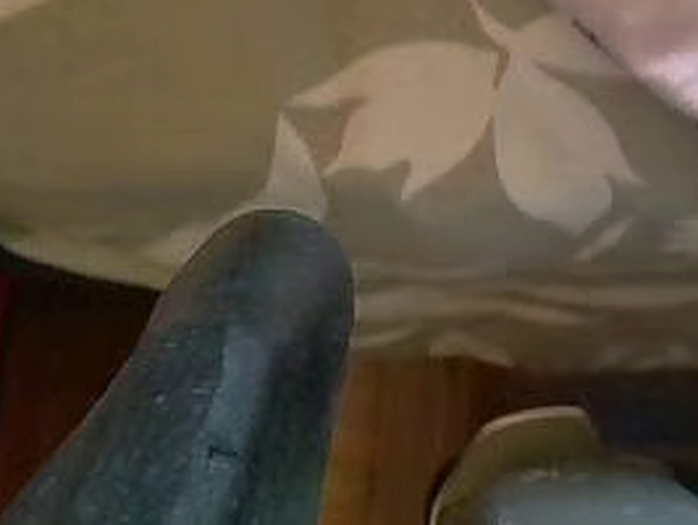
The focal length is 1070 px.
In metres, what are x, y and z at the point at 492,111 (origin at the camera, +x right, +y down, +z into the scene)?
(0.032, -0.034, 0.234)

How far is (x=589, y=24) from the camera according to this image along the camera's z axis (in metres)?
0.208

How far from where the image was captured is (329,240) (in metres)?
0.100

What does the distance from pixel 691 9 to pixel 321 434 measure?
0.141m

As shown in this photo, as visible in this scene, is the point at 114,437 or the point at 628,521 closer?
the point at 114,437

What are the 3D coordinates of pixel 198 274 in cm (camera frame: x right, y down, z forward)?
(-1.2, 0.1, 8.8)

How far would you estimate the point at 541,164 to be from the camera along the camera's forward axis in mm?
239

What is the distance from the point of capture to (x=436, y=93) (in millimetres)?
233

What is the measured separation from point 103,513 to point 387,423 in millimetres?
595

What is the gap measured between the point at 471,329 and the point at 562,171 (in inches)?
4.27

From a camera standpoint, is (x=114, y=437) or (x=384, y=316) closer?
(x=114, y=437)

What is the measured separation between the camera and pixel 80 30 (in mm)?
235

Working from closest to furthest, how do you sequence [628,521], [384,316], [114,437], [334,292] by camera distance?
[114,437], [334,292], [628,521], [384,316]

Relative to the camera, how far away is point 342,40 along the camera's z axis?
23.0 centimetres

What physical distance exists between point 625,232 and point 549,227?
20 mm

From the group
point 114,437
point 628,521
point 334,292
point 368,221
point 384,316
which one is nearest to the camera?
point 114,437

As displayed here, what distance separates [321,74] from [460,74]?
3.1 cm

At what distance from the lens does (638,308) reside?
0.307m

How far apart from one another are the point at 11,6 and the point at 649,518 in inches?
6.96

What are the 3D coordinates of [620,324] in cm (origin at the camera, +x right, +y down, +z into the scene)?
(8.5, 1.9, 32.5)

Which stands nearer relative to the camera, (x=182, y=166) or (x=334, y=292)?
(x=334, y=292)

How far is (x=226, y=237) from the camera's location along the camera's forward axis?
0.315 ft

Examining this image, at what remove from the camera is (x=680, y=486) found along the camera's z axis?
0.252 m
